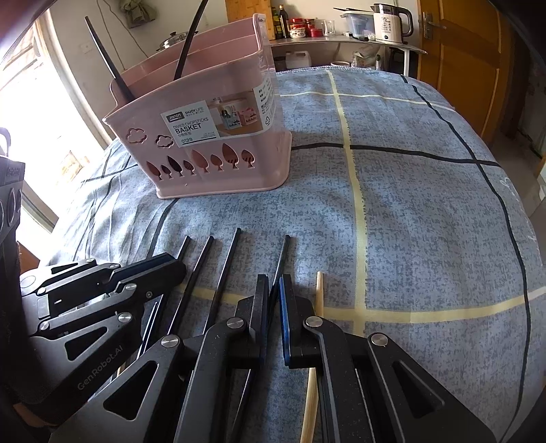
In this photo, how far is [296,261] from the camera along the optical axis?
132 millimetres

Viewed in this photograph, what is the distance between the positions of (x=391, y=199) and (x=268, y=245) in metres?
0.10

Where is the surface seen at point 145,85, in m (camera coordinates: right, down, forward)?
(-0.118, -0.134, 0.134)

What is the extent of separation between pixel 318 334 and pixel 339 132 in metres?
0.20

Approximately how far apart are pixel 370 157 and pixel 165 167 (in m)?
0.19

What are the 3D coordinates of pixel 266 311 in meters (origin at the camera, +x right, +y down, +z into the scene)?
(-0.002, 0.037, 0.089)

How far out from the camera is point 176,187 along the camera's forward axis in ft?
0.62

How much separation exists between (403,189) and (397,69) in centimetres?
134.1

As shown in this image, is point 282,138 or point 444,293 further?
point 282,138

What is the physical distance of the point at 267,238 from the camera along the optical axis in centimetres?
14.7

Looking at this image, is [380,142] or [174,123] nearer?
[174,123]

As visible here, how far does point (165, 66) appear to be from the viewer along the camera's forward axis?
12.1 cm

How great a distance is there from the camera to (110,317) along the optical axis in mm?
78

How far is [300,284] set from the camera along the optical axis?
12.3 cm

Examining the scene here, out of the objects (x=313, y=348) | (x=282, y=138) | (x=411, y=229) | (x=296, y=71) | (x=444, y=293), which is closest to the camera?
(x=313, y=348)

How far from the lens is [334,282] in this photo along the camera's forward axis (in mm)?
119

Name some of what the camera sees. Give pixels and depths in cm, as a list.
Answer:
- pale wooden chopstick (319, 290): 11.7 cm

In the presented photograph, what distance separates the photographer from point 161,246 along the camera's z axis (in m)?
0.16
